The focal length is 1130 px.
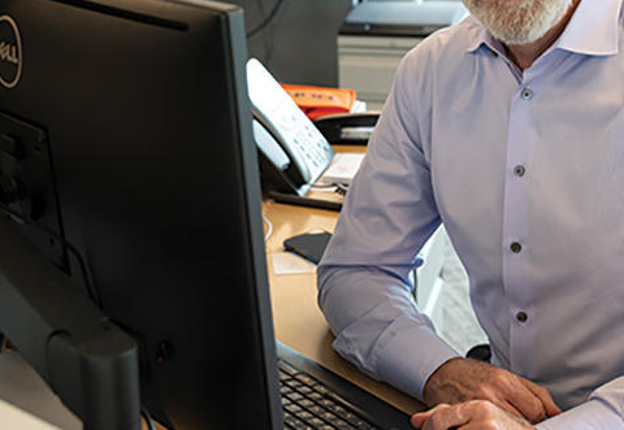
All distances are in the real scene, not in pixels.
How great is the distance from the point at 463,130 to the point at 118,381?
2.62ft

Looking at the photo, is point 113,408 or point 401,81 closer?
point 113,408

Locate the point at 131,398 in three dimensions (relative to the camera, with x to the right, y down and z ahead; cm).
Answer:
(-12, 12, 76)

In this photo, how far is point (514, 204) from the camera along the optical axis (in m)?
1.41

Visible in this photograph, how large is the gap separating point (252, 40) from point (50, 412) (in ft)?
13.3

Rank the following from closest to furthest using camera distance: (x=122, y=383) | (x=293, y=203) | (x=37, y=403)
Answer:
(x=122, y=383), (x=37, y=403), (x=293, y=203)

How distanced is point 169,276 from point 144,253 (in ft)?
0.09

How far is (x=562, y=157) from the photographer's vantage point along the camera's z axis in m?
1.37

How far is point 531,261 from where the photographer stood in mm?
1417

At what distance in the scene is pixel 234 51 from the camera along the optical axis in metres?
0.70

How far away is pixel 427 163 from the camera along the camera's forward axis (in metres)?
1.52

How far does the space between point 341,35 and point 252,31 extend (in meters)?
1.20

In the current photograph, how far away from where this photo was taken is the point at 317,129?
222 centimetres

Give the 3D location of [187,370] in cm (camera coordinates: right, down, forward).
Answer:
(-9, 11, 85)

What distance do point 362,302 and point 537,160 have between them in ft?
0.91

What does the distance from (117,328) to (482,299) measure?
2.67ft

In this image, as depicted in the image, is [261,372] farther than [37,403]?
No

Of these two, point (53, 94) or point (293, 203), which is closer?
point (53, 94)

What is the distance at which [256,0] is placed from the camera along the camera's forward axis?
489 cm

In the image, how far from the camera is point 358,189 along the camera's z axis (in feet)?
5.00

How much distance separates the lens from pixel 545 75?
4.55ft

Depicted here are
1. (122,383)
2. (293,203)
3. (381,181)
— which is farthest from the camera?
(293,203)

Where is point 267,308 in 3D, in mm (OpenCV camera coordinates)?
(-30, 63, 777)
